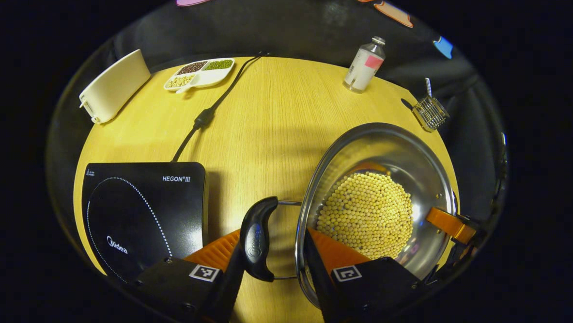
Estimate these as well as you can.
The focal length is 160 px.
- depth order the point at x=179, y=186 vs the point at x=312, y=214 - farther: point at x=312, y=214
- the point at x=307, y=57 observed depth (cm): 36
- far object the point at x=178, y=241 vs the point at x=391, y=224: point at x=391, y=224
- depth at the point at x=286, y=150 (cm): 22
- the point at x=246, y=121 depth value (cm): 24
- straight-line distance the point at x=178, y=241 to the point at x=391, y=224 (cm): 27
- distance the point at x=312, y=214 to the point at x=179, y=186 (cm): 15
